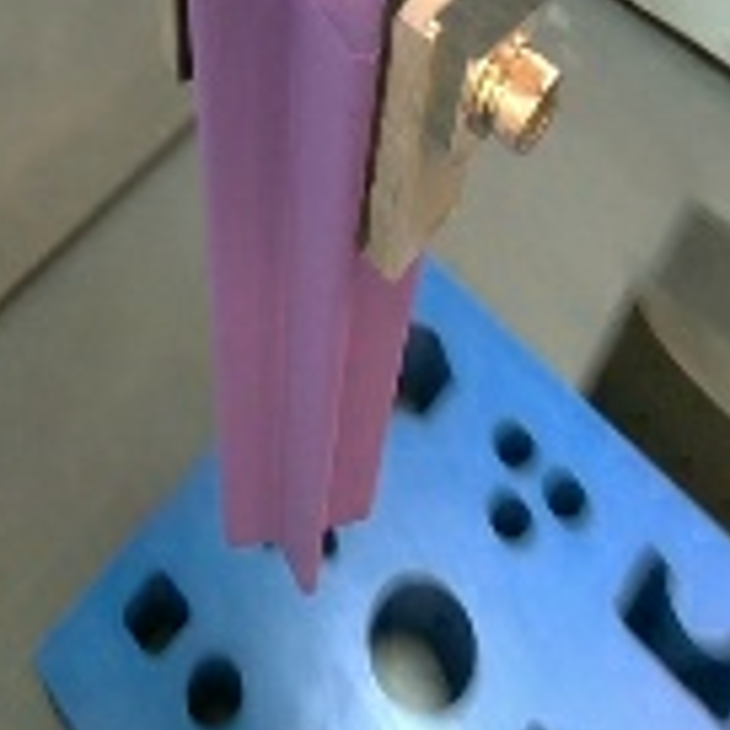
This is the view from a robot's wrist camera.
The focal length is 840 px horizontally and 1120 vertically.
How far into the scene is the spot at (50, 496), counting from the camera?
Approx. 15.7 in.
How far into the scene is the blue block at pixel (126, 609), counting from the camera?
Approx. 13.2 in.
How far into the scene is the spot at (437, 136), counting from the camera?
Approx. 4.9 in.
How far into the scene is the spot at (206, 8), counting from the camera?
Approx. 4.9 in.
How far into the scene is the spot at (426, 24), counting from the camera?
Approx. 4.5 in.
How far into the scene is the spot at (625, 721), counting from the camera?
Approx. 13.5 in.
